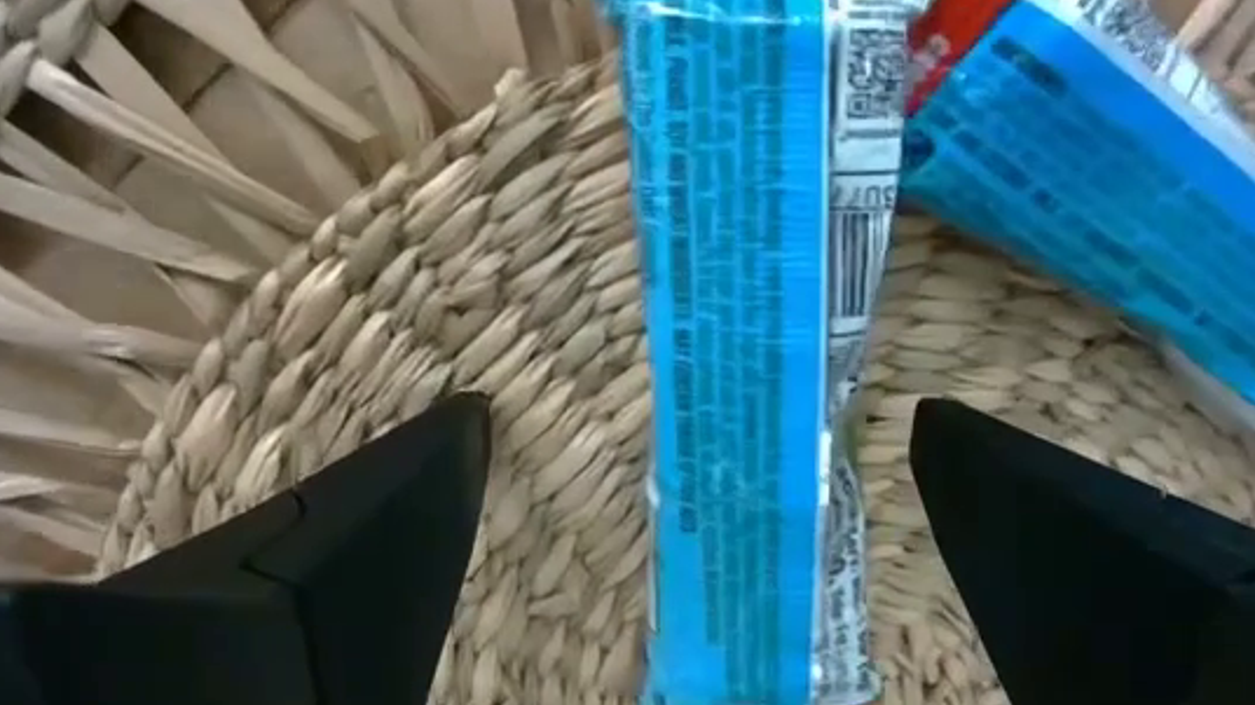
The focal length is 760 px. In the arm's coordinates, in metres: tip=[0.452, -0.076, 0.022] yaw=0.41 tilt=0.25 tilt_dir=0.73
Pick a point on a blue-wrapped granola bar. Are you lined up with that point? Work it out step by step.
Blue-wrapped granola bar: pixel (736, 347)
Going straight down, the gripper lands at: (717, 435)
Offset right in the picture ≈ 0.001 m
Offset up in the picture ≈ 0.015 m
Picture right, in the arm's axes = (cos(yaw), sin(yaw)) = (cos(0.41), sin(0.41)) = (0.917, 0.399)
Picture up, in the arm's axes = (-sin(yaw), cos(yaw)) = (-0.399, 0.917)
Move = offset right * picture right + offset up * picture up = 0.001 * (0.917, 0.399) + 0.015 * (-0.399, 0.917) = (-0.005, 0.014) m
Goal = tip + move = (0.452, -0.076) + (-0.005, 0.014) = (0.447, -0.062) m
Distance to move = sqrt((-0.005)^2 + 0.014^2) = 0.015 m
Lined up (within 0.02 m)? 0.015 < 0.02, so yes
